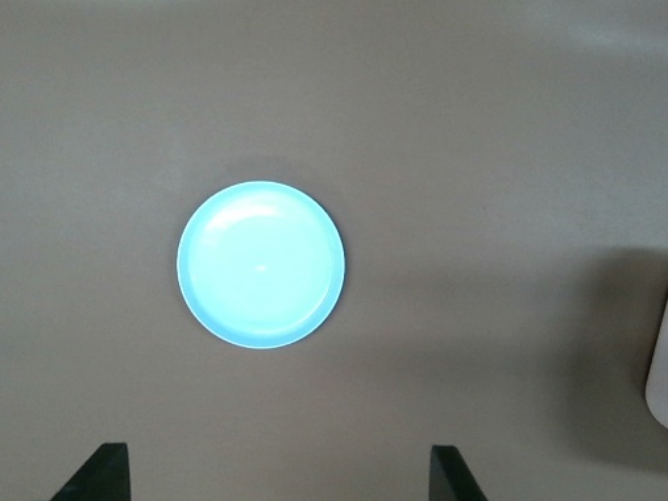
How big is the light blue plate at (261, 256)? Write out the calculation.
Real size ≈ 18.5 cm
Edges: (201, 205), (319, 324)
Apparent size = √((319 − 201)² + (324 − 205)²) = 168 px
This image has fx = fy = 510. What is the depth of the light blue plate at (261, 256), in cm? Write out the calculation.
Distance = focal length × real size ÷ apparent size = 510 × 18.5 ÷ 168 = 56.2 cm
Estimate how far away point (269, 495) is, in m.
0.610
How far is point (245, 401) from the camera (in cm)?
59.9
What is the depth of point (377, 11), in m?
0.555
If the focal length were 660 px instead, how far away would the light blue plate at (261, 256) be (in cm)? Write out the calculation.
Distance = focal length × real size ÷ apparent size = 660 × 18.5 ÷ 168 = 72.7 cm
